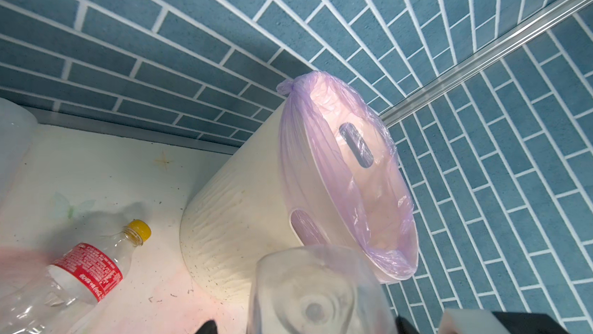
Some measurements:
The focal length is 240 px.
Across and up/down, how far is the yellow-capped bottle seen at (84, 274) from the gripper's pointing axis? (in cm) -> 23.1 centimeters to the left; 10.3 centimeters down
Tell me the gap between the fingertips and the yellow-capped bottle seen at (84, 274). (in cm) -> 28.1 centimeters
